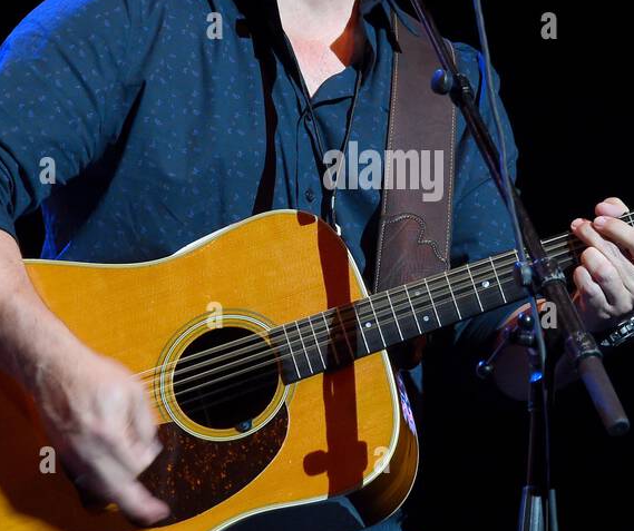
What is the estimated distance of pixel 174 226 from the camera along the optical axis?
2.78m

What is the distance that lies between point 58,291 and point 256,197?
46 centimetres

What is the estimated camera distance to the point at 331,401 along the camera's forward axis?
2.62 metres

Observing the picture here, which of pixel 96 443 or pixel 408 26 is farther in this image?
pixel 408 26

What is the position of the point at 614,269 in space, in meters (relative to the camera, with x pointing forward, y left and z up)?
(2.64, -0.58, -0.01)

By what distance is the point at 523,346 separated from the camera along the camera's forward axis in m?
2.60

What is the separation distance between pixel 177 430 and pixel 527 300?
0.80m

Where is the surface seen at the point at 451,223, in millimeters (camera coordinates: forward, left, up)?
(2999, -297, 93)

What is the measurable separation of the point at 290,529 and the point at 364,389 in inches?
11.7

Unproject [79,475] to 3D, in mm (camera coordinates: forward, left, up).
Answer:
(2498, 427, -379)

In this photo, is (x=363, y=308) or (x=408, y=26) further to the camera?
(x=408, y=26)

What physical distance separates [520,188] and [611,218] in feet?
7.51

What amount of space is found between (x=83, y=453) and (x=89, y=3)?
0.95 meters

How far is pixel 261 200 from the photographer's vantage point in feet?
9.31

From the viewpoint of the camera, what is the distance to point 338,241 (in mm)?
2765

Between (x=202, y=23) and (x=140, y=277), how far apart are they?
0.60 m

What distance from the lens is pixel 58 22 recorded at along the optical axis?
9.05 ft

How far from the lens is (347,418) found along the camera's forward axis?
2.61 meters

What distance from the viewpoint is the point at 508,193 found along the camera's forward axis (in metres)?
2.27

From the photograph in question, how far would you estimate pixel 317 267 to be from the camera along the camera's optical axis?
8.93 feet
